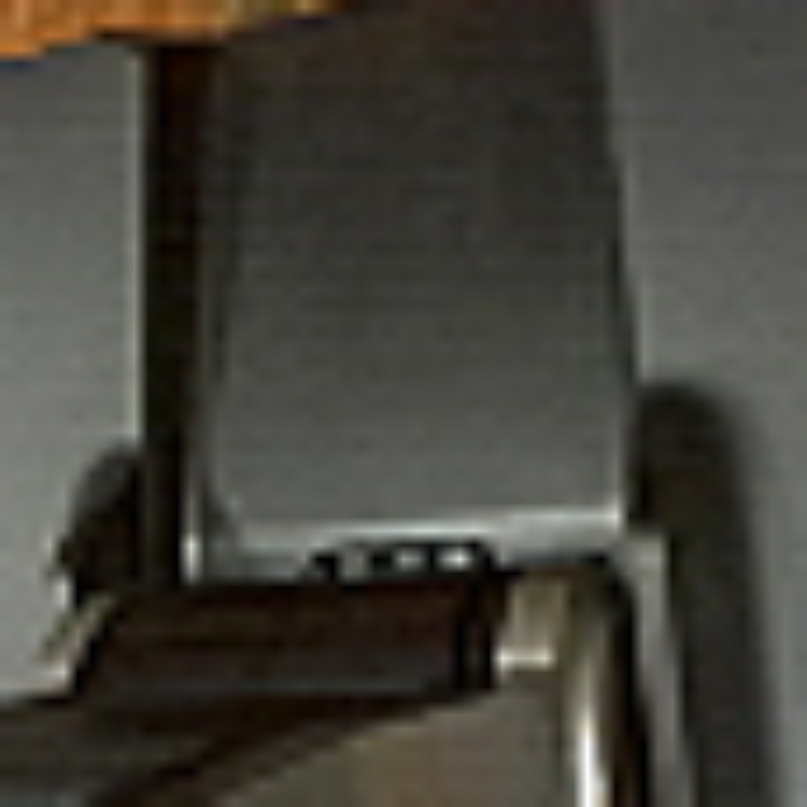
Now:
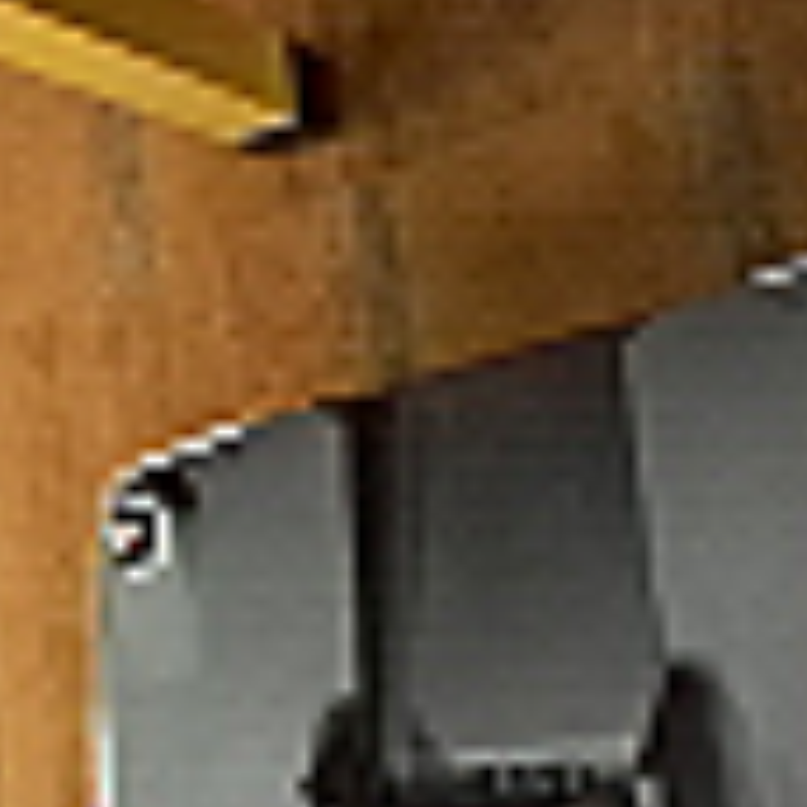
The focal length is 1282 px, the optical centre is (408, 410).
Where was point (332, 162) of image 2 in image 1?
out of view
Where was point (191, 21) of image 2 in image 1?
out of view
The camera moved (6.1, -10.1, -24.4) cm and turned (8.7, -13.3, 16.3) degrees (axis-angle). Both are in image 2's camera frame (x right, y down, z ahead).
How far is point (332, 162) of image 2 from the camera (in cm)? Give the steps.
In image 1: out of view, so can't triangulate
Depth by eye ≈ 114.2 cm
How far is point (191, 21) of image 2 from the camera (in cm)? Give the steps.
In image 1: out of view, so can't triangulate
Depth by eye ≈ 98.5 cm
